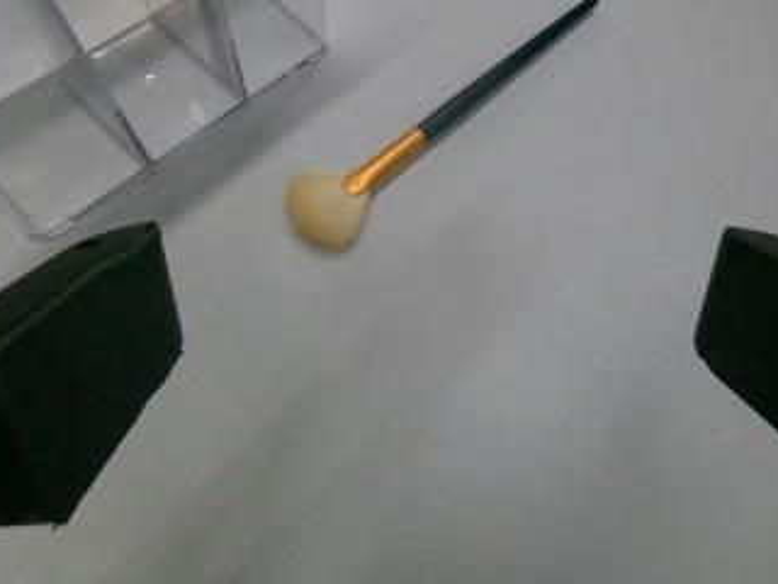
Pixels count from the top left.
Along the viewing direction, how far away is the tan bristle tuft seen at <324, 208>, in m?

0.174

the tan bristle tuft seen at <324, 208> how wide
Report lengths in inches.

1.0

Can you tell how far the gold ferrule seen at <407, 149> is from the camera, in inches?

7.3

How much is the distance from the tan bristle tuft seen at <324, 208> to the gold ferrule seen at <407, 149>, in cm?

3.7

